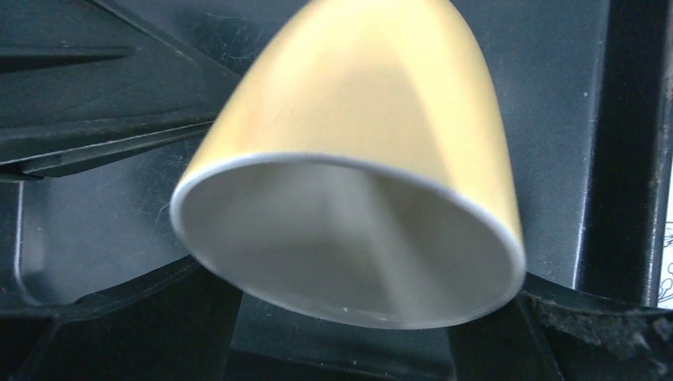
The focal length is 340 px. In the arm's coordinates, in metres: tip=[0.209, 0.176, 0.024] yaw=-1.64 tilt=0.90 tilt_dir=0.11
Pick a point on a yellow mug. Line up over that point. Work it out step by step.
Yellow mug: pixel (344, 209)
Where the gripper would land: (337, 236)
Gap right in the picture ≈ 0.011 m
Gap up in the picture ≈ 0.013 m
Picture right, in the arm's axes = (cos(yaw), sin(yaw)) = (cos(-1.64), sin(-1.64)) = (-0.069, -0.998)
Picture up, in the arm's axes = (-sin(yaw), cos(yaw)) = (0.998, -0.069)
Move = gap right · picture right + gap up · picture up = 0.011 · (-0.069, -0.998) + 0.013 · (0.998, -0.069) = (0.012, -0.012) m
Goal = tip + move = (0.209, 0.176) + (0.012, -0.012) = (0.221, 0.164) m
Distance to move = √(0.012² + (-0.012)²) = 0.017 m
Lined up before the move (within 0.02 m)? 0.017 < 0.02, so yes
